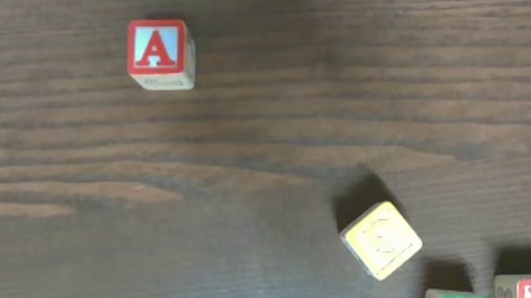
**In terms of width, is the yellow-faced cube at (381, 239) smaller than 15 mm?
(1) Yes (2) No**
(2)

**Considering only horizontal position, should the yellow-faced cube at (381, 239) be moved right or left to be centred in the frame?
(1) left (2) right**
(1)

